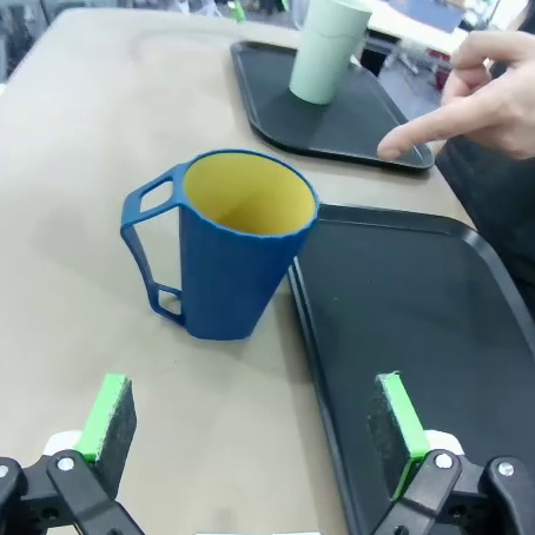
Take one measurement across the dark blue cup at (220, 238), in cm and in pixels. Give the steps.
Physical span ≈ 9.9 cm
Opposite edges: (136, 189), (283, 275)
Span in the image = √((283 − 136)² + (275 − 189)²) = 170 px
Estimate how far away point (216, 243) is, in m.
0.22
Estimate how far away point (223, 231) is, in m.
0.21
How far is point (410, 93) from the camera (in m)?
3.17
